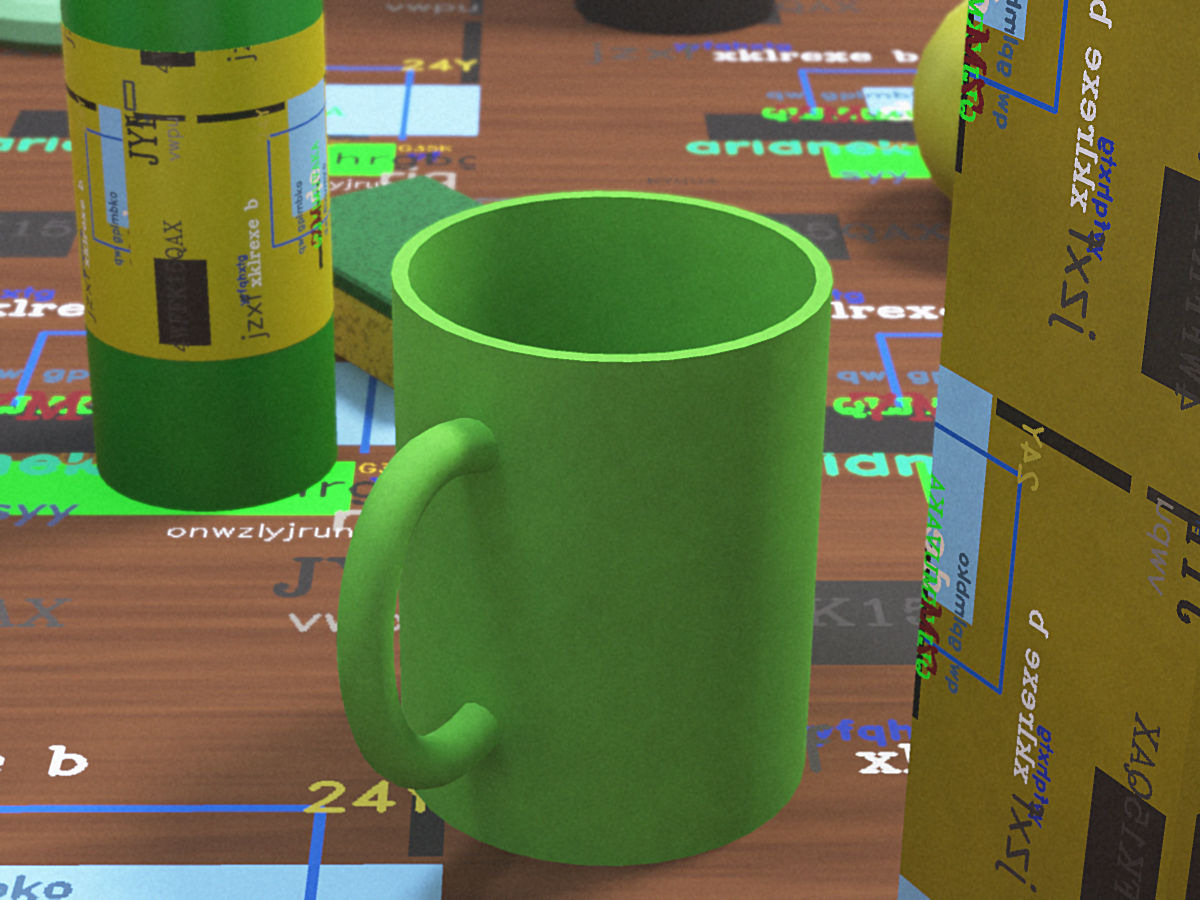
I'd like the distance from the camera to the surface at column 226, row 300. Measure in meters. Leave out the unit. 0.612
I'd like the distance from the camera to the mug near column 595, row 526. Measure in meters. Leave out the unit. 0.475
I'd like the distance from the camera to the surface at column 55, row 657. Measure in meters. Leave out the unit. 0.574
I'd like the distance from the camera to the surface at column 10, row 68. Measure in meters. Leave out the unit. 0.932
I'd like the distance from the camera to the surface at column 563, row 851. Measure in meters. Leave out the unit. 0.507
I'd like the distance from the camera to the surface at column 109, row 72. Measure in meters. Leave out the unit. 0.590
